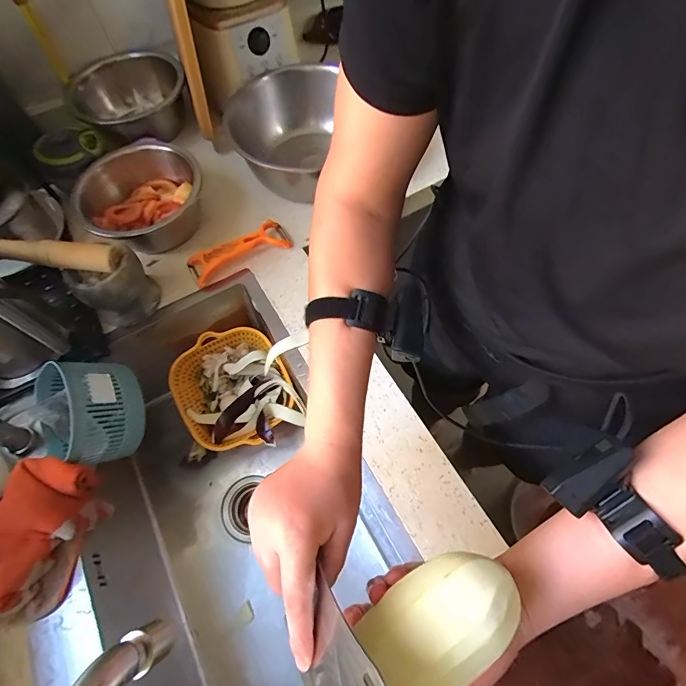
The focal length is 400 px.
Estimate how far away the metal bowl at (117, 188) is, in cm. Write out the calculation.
Endpoints: (71, 197), (200, 197)
Physical size ≈ 22.8 cm
Size in pixels = 200 − 71 = 129 px
Distance from the camera = focal length × physical size ÷ size in pixels = 400 × 22.8 ÷ 129 = 70.7 cm
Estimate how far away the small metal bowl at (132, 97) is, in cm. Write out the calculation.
Endpoints: (64, 95), (183, 95)
Physical size ≈ 23.8 cm
Size in pixels = 183 − 64 = 119 px
Distance from the camera = focal length × physical size ÷ size in pixels = 400 × 23.8 ÷ 119 = 80.0 cm
